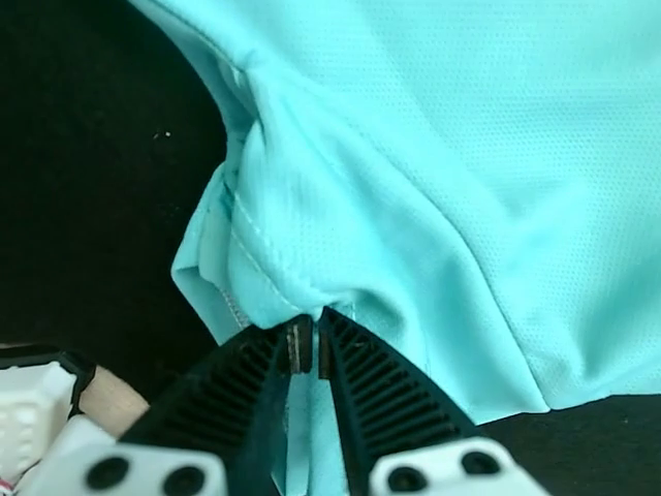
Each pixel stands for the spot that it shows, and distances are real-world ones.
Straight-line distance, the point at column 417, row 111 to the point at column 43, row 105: 11.3 cm.
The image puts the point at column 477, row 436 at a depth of 8.2 cm.
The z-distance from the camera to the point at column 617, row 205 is 14.8 cm.
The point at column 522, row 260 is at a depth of 15.1 cm.
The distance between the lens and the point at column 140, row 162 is 15.2 cm.
